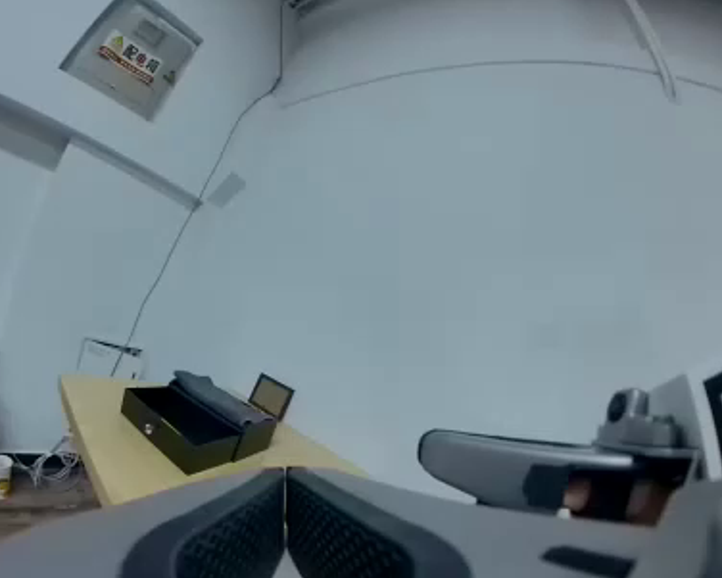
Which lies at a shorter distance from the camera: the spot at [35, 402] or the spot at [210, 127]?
Going with the spot at [35, 402].
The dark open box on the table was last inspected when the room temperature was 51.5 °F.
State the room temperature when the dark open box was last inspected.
51.5 °F
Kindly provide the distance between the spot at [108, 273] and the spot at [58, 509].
My estimate is 103.3 centimetres.
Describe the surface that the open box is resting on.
A yellowish tabletop
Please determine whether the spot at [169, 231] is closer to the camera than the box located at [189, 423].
nope
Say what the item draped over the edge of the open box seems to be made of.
Dark fabric
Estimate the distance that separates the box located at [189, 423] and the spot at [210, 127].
The distance is about 136.6 centimetres.
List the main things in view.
A dark open box with a dark cloth on it, a small framed item, a yellowish table, a wall panel with a sign, cables, and gripper parts.
